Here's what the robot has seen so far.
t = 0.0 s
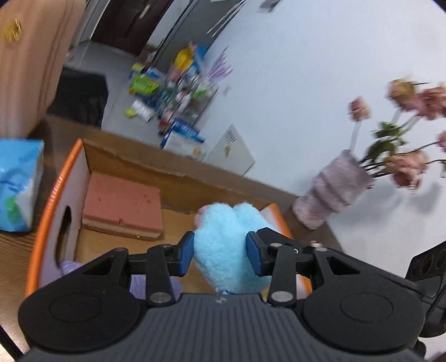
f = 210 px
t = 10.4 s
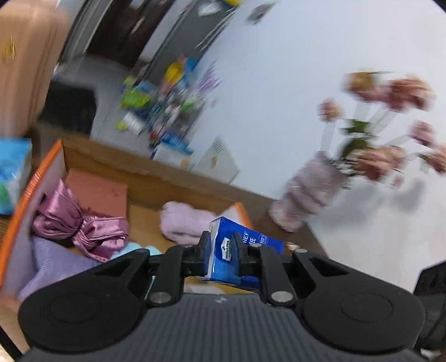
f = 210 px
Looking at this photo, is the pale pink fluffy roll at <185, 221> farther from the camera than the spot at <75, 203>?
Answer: Yes.
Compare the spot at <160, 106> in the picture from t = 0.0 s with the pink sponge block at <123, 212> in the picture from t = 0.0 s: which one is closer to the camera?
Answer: The pink sponge block at <123, 212> in the picture from t = 0.0 s.
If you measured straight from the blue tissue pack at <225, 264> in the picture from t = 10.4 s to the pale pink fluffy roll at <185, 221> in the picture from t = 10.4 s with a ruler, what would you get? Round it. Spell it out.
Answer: Twenty centimetres.
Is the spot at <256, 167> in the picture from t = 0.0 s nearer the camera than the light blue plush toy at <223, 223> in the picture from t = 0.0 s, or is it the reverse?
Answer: The light blue plush toy at <223, 223> in the picture from t = 0.0 s.
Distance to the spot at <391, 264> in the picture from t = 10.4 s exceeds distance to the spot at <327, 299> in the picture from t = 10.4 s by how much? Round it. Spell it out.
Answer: Forty centimetres.
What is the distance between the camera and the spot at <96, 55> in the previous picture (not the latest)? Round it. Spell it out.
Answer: Two hundred forty-nine centimetres.
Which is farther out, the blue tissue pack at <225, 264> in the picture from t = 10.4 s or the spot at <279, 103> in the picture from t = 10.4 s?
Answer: The spot at <279, 103> in the picture from t = 10.4 s.
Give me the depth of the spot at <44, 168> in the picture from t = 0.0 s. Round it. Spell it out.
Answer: Twenty-one centimetres.
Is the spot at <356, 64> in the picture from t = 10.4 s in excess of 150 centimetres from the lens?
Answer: No.
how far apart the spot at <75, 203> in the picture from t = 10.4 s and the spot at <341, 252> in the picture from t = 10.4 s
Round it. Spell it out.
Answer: Seventy-five centimetres.
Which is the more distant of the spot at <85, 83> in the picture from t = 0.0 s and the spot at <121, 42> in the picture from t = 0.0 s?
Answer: The spot at <121, 42> in the picture from t = 0.0 s.
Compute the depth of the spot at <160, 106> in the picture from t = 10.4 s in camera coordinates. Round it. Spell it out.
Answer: Two hundred nine centimetres.
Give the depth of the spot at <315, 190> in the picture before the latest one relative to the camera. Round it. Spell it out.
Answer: Fifty-four centimetres.
